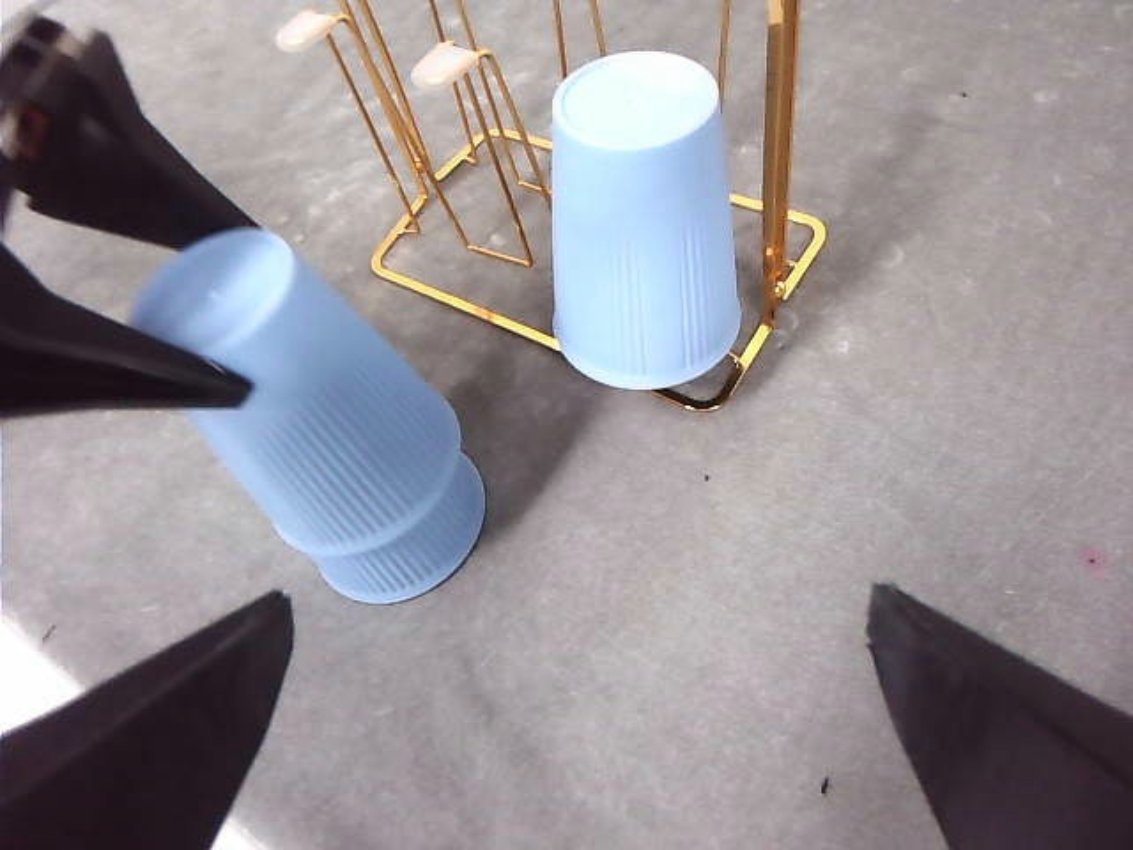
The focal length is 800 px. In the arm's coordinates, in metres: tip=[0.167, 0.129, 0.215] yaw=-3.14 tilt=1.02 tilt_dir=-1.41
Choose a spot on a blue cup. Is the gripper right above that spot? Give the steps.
Blue cup: at (344, 443)
Going straight down, the gripper lands at: (718, 832)
Offset right in the image ≈ -0.106 m
Offset up in the image ≈ 0.105 m
Image right, in the arm's axes = (cos(yaw), sin(yaw)) = (cos(-3.14), sin(-3.14)) = (-1.000, -0.002)
Image up, in the arm's axes = (-sin(yaw), cos(yaw)) = (0.002, -1.000)
Move = offset right · image right + offset up · image up = -0.106 · (-1.000, -0.002) + 0.105 · (0.002, -1.000) = (0.106, -0.105) m
New position = tip + move = (0.167, 0.129) + (0.106, -0.105) = (0.273, 0.024) m
Length of the move = √(0.106² + (-0.105)²) = 0.149 m
Lined up (within 0.02 m)? 0.149 ≥ 0.02, so no
